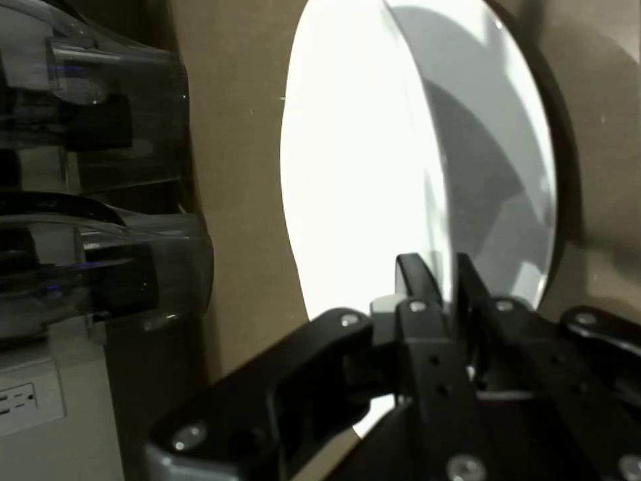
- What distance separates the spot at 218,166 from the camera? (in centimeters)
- roughly 49.4cm
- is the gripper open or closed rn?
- Closed on a white plate
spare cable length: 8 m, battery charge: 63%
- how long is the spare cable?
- 8 m
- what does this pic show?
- A black robot gripper holds a white plate on edge over a second white plate on a brownish surface, with clear plastic containers or covers off to the left.
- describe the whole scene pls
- A black gripper is holding a white plate by its rim, tilted up above another white plate on a brownish surface. On the left are two clear, dark-tinted plastic containers or covers. A white power outlet is visible in the lower left corner.
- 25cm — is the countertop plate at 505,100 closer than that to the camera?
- yes
